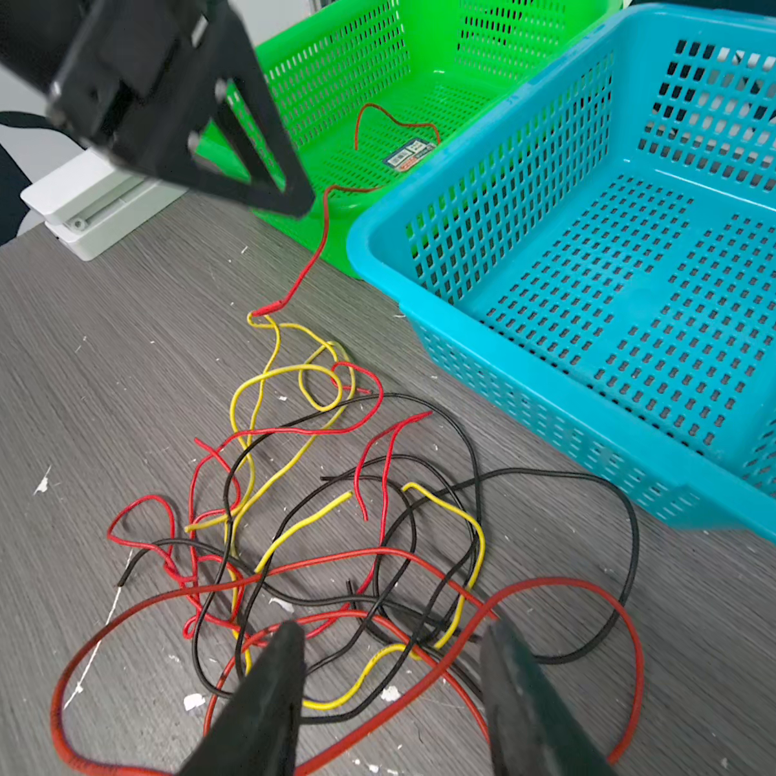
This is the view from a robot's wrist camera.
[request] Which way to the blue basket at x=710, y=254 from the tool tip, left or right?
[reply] Should be right.
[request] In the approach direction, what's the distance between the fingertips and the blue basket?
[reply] About 280 mm.
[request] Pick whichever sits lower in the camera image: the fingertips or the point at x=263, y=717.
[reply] In the camera image, the point at x=263, y=717 appears lower than the fingertips.
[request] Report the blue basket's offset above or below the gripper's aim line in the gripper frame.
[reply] Target offset 27 mm up.
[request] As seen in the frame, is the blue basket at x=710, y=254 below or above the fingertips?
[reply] In the frame, the blue basket at x=710, y=254 is above the fingertips.
